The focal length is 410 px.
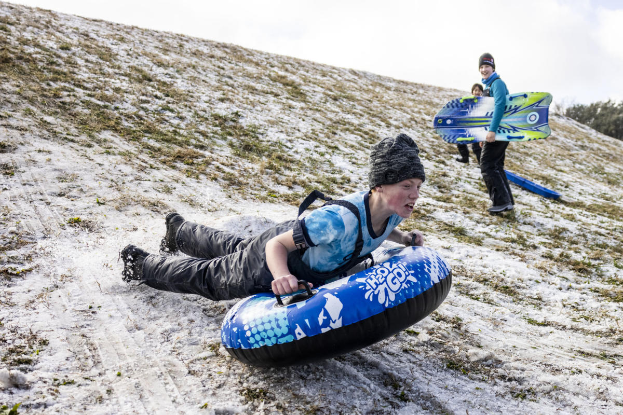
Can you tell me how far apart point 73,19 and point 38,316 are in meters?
13.3

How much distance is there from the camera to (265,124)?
988cm

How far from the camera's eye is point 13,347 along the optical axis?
97.4 inches

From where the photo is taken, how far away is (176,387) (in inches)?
93.7

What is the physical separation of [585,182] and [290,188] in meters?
9.30

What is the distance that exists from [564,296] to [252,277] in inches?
143

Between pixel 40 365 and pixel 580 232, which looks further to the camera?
pixel 580 232

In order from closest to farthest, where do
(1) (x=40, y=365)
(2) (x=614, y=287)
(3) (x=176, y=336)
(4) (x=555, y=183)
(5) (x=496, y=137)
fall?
(1) (x=40, y=365) < (3) (x=176, y=336) < (2) (x=614, y=287) < (5) (x=496, y=137) < (4) (x=555, y=183)

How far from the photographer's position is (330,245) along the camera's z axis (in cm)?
261

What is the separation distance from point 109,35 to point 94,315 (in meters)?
12.4

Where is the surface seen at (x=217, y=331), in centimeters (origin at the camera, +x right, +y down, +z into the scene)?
(-69, 91, 302)

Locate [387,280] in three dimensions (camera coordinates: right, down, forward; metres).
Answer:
(0.45, 0.43, 2.42)

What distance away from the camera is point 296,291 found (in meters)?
2.43

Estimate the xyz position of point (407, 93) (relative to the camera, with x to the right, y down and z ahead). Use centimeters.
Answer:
(423, -501, 1805)

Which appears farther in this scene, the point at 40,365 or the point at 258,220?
the point at 258,220

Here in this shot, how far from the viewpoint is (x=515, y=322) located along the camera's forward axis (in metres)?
3.87

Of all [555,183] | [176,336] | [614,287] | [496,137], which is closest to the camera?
[176,336]

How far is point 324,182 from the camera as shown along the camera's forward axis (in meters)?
7.60

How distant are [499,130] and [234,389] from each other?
258 inches

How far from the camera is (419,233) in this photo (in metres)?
3.25

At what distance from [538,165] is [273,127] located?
8149 mm

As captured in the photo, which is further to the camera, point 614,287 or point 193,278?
point 614,287

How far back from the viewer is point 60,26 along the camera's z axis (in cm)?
1188
